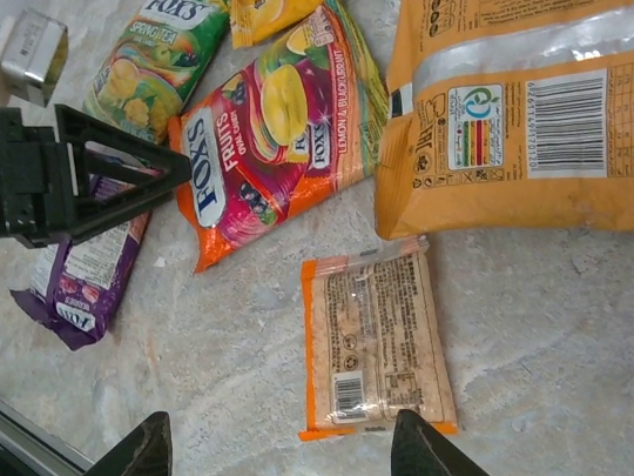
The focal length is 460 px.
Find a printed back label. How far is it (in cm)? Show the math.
Location: (377, 340)
Edges: (371, 257), (386, 426)
Size in pixels = √((386 − 371)² + (426 − 257)²) = 170 px
Actual size ≈ 8.6 cm
Depth = focal length × actual size ÷ size in pixels = 460 × 8.6 ÷ 170 = 23.3 cm
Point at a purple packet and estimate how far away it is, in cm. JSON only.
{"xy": [87, 268], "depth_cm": 36.9}
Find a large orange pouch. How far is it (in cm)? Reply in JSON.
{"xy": [517, 116], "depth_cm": 19.6}
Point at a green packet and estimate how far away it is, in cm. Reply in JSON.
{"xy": [156, 61], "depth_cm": 36.8}
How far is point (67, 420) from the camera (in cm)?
38.5
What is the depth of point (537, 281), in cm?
20.6
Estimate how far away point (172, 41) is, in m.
0.36
